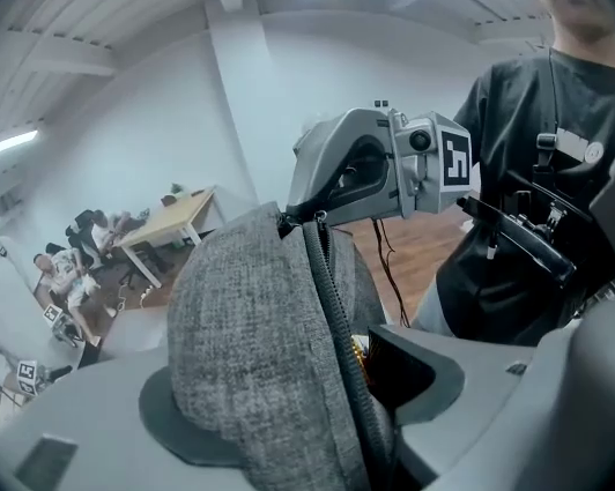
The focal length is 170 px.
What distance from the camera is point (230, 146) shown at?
1.973m

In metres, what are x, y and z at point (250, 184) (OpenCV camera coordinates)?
(-0.830, -0.885, 2.375)

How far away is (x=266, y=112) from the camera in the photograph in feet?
5.676

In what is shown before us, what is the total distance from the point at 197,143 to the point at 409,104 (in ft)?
10.502

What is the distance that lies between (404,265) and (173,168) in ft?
10.142

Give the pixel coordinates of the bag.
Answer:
(242,330)

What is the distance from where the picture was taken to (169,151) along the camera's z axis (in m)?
1.742

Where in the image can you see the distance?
[67,272]

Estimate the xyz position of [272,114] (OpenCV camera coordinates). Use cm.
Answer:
(-42.8, -156.5, 177.2)

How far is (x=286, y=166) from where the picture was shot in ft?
7.326

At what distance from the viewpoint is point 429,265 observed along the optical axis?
1.647 m

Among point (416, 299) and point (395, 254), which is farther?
point (395, 254)

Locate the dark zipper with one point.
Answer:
(330, 295)

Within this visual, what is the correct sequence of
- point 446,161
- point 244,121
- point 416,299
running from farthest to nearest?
point 244,121 > point 416,299 > point 446,161

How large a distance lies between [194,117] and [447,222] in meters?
3.671

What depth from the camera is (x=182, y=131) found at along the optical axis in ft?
5.414

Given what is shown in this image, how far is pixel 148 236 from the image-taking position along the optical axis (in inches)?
54.17

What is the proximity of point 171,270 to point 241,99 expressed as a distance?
7.717 ft

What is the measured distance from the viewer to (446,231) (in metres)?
1.982

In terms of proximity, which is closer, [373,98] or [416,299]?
[416,299]
